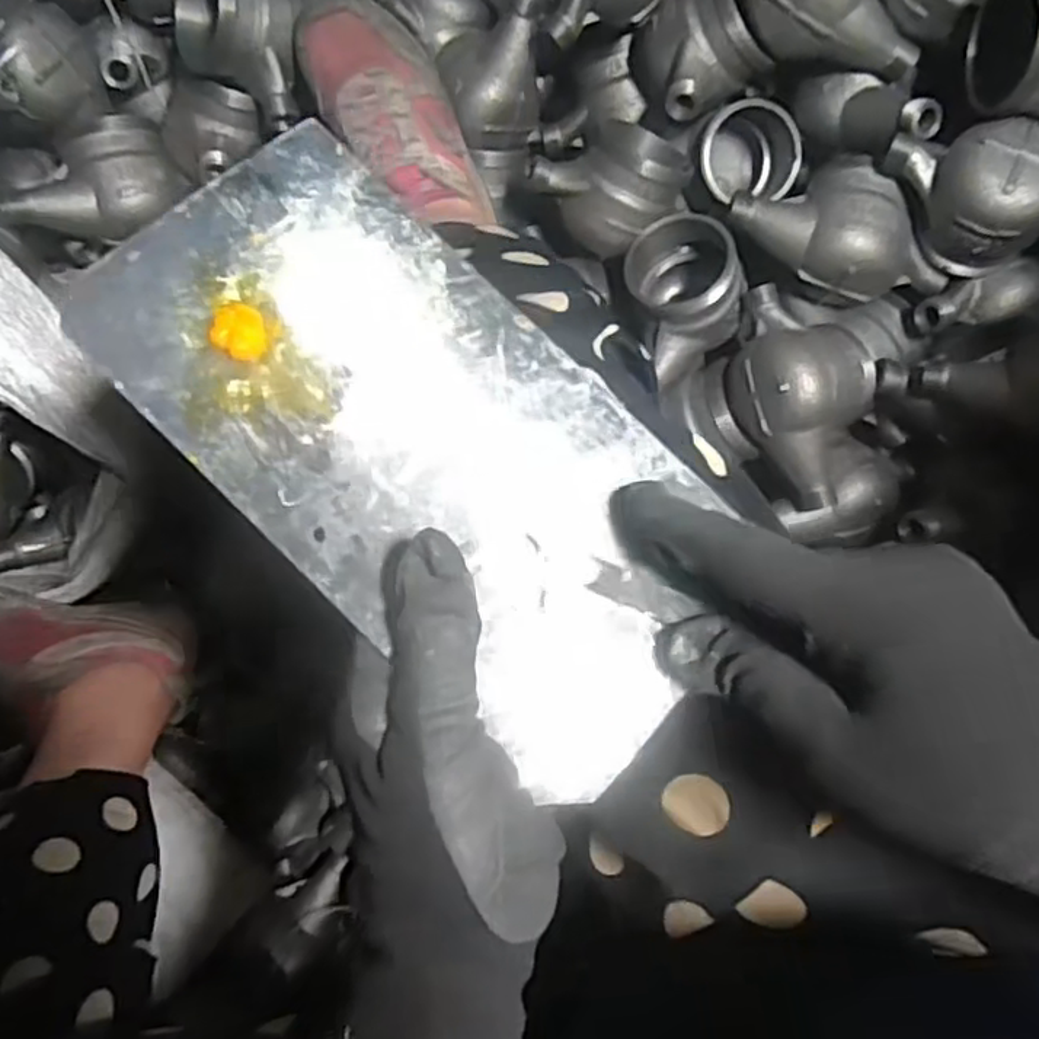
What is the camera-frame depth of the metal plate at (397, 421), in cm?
28.6
